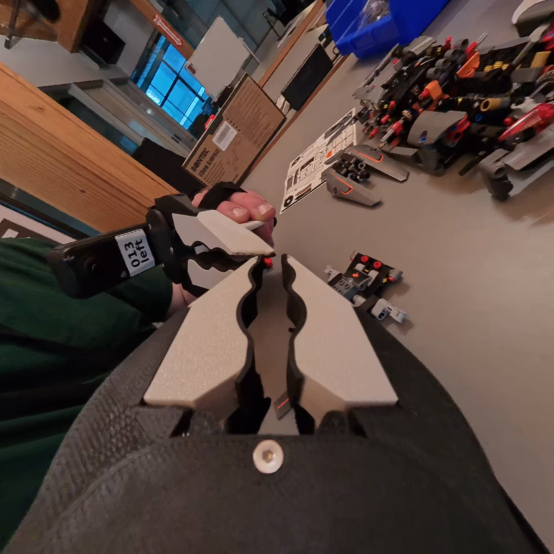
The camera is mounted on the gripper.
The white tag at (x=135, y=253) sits 0.238 m from the camera.
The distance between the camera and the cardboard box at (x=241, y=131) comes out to 0.689 m.
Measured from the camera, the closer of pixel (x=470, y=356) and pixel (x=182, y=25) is pixel (x=470, y=356).
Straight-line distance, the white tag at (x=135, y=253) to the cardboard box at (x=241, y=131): 0.584 m.
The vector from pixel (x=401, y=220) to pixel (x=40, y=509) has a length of 0.268 m.
